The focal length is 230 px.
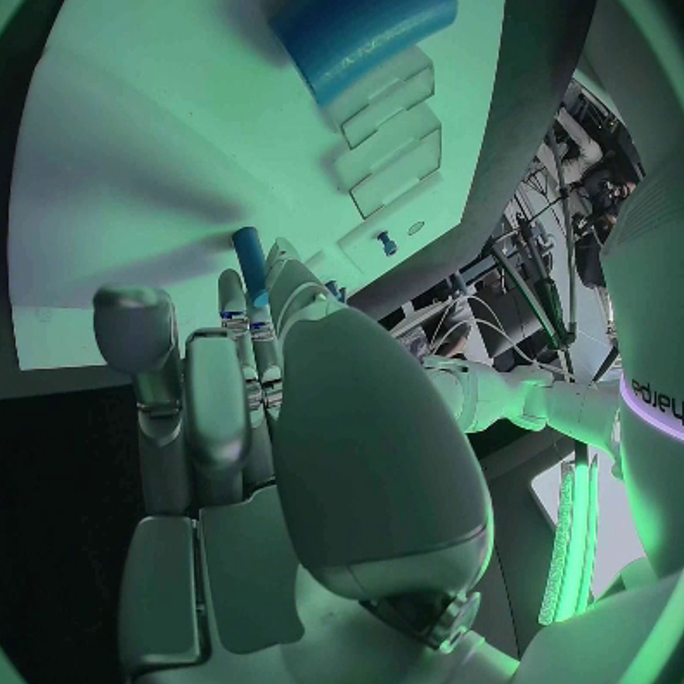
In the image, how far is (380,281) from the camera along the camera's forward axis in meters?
0.40

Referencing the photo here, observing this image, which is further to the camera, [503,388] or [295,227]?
[503,388]

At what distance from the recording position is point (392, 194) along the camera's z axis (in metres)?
0.15

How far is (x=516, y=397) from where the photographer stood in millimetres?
427

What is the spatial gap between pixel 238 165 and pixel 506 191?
1.321 feet

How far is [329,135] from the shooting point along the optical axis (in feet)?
0.36

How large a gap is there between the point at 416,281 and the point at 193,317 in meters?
0.47

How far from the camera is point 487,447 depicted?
2.82 m

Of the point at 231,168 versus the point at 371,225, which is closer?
the point at 231,168

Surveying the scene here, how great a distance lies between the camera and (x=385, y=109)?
0.320 ft

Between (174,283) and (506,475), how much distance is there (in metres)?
3.25

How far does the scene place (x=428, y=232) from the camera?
0.29 m

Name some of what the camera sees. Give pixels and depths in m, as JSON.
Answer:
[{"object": "peg", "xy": [250, 258], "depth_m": 0.120}, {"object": "board", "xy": [134, 154], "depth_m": 0.057}]

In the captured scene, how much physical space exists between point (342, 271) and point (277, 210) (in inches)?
5.22

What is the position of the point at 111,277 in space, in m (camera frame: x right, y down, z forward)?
(-0.137, -0.032, 0.094)

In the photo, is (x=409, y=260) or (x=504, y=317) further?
(x=504, y=317)

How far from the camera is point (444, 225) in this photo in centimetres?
30.2

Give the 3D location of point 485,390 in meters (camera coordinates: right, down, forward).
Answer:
(0.258, 0.068, 0.372)
